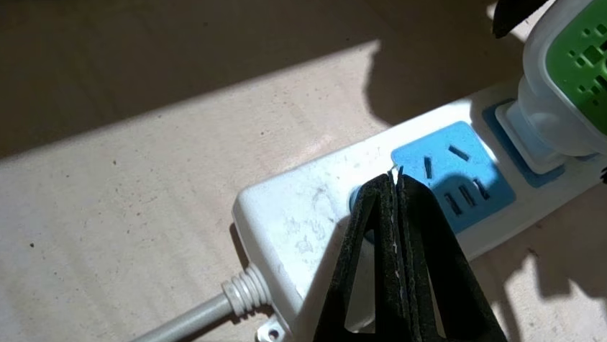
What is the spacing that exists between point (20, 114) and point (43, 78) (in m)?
0.017

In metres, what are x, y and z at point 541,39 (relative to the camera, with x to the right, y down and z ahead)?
(0.065, -0.036, 0.125)

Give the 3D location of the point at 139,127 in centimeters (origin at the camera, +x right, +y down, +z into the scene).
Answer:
(-6.3, -1.6, 19.3)

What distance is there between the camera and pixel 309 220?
135mm

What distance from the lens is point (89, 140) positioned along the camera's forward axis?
0.188 m

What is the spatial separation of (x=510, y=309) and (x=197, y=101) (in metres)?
0.152

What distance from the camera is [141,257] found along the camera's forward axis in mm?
169

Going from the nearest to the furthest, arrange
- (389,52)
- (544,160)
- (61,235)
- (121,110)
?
(544,160)
(61,235)
(121,110)
(389,52)

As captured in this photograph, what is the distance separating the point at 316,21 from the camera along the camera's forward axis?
23.1 cm

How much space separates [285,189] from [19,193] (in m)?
0.100

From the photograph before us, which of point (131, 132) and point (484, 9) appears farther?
point (484, 9)

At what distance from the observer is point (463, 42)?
23.6cm

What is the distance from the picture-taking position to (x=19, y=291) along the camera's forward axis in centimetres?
15.9

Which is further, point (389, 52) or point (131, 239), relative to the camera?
point (389, 52)

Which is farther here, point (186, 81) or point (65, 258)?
point (186, 81)

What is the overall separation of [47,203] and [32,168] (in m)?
0.015

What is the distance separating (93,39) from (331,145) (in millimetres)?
108

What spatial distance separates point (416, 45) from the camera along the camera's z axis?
0.232m

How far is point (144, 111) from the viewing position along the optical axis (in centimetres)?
19.6

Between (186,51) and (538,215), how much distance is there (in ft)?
0.517

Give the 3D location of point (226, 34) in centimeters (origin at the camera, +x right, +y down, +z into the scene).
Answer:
(-3.3, -6.0, 22.0)

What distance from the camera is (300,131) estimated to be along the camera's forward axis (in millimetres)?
202

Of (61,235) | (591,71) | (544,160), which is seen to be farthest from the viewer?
(61,235)
